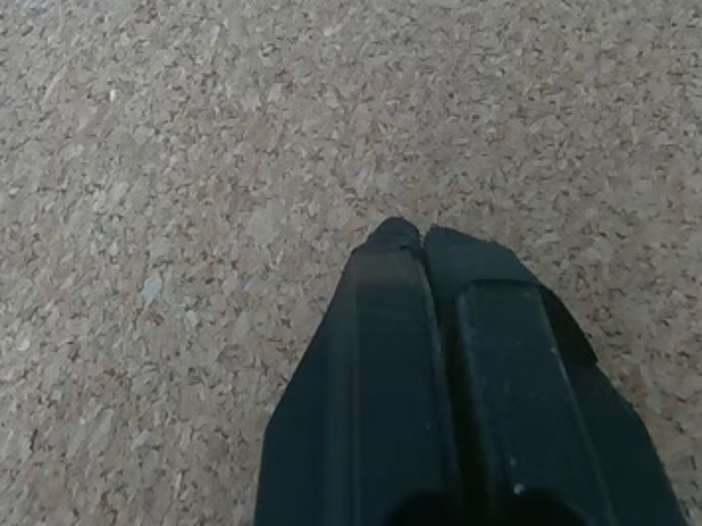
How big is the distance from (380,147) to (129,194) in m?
0.039

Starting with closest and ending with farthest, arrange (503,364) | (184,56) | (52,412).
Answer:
(503,364) < (52,412) < (184,56)

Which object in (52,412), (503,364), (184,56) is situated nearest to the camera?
(503,364)

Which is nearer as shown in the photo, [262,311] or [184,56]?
[262,311]

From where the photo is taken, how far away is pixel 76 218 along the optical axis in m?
0.118

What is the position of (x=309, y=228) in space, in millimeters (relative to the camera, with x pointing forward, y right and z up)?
(110, -6, 5)

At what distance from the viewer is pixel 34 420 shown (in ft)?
0.346

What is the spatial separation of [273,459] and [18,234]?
0.068 m

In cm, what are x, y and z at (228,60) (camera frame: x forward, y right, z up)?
(12.6, -2.0, 3.3)

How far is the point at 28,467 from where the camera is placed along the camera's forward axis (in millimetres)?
103

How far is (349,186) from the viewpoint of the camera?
112 millimetres

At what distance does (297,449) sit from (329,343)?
1.4 centimetres

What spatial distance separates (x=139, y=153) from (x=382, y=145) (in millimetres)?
38

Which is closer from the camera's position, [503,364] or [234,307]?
[503,364]

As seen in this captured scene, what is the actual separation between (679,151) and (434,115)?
0.035m

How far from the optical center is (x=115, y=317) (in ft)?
0.359

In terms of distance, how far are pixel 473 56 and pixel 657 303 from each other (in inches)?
1.82

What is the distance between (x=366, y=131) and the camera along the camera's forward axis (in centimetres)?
11.5

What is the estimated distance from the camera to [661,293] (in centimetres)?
9.8

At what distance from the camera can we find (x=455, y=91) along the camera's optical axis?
0.115 m

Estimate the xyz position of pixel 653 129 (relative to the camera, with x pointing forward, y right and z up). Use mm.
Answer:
(107, 42, 19)

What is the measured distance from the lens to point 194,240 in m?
0.112
